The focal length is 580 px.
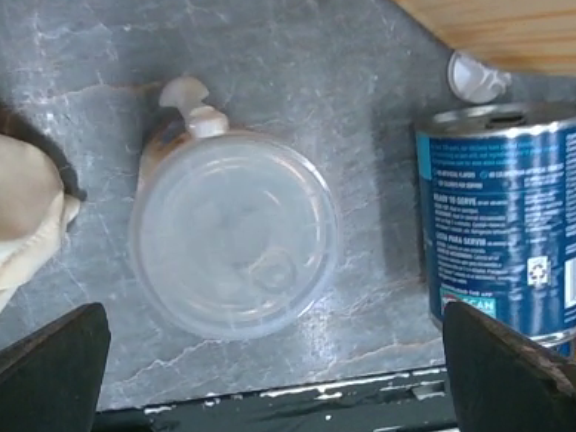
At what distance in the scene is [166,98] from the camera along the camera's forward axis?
263mm

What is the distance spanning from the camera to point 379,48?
315 millimetres

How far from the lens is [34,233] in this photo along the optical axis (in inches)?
10.15

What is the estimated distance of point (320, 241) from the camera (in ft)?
0.594

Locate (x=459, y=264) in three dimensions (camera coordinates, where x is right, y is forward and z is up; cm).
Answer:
(8.5, 28.7, -2.4)

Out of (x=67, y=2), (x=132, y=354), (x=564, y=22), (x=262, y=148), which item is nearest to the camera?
(x=262, y=148)

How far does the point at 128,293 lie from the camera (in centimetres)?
31.4

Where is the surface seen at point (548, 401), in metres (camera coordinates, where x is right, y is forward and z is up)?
(0.038, 0.084, -0.027)

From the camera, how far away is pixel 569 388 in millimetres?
85

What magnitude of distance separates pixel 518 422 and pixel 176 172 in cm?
11.1

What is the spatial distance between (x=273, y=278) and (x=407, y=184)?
0.177 metres

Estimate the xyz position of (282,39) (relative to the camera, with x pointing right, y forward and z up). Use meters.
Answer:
(-0.003, 0.303, 0.091)

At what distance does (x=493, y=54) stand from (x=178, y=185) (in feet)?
0.638

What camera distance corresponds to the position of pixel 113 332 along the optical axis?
31.7cm

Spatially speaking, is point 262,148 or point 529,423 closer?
point 529,423

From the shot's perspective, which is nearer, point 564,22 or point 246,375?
point 564,22

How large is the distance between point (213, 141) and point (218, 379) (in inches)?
8.28

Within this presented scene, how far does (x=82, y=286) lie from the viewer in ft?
1.010

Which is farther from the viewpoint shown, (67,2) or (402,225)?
(402,225)

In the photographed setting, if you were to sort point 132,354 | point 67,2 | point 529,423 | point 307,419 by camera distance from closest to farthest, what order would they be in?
point 529,423 → point 67,2 → point 132,354 → point 307,419

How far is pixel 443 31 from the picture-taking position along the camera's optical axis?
30.3cm

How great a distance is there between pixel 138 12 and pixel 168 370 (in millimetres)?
194
